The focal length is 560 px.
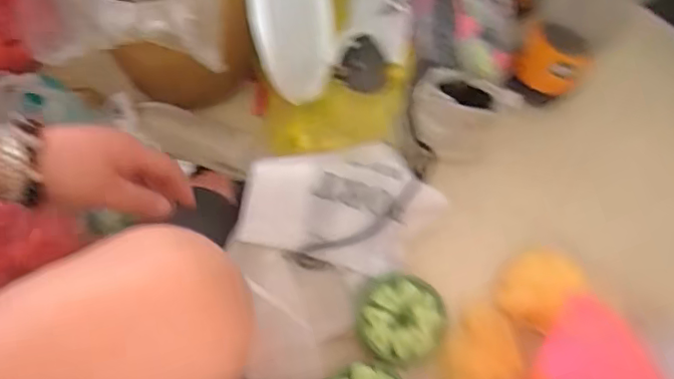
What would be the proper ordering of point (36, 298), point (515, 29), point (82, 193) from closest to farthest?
point (36, 298) < point (82, 193) < point (515, 29)

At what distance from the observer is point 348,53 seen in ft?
2.479

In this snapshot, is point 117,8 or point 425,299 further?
point 425,299

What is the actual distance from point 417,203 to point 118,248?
435mm

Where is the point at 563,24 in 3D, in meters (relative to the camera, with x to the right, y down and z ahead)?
(0.286, -0.209, 0.716)

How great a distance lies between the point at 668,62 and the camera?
71.1 cm

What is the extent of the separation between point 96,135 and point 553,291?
52.7cm

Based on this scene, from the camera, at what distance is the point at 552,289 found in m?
0.666

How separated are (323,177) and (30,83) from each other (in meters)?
0.356

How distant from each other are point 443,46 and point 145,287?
0.575 m

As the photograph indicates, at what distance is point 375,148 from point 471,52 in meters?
0.181

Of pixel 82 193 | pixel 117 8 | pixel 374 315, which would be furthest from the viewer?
pixel 374 315

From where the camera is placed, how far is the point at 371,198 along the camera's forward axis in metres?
0.678

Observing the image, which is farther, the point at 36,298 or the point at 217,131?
the point at 217,131

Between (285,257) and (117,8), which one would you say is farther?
(285,257)

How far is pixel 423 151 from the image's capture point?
747 millimetres

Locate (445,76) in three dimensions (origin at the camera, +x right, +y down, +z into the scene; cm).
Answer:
(13.1, -13.6, 68.1)

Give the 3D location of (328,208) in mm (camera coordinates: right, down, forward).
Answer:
(-10, 23, 683)

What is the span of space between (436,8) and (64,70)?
510 mm

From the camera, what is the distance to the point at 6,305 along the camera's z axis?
0.278 m

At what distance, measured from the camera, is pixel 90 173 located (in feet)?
1.402

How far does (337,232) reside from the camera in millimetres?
691

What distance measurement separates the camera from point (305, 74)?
732mm
